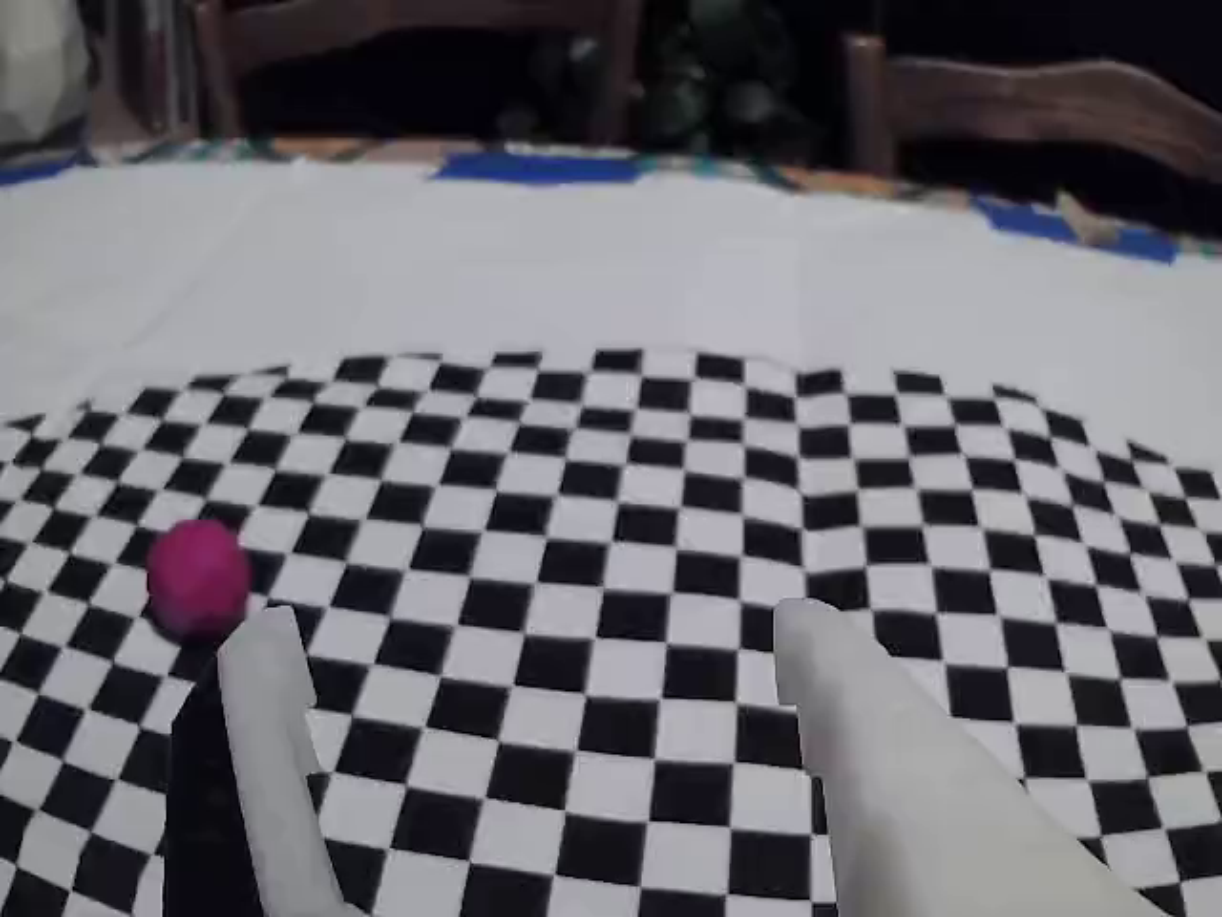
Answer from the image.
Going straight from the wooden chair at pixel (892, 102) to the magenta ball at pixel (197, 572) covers 54.2 cm.
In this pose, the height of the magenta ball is 3.0 cm.
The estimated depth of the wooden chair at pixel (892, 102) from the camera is 64.8 cm.
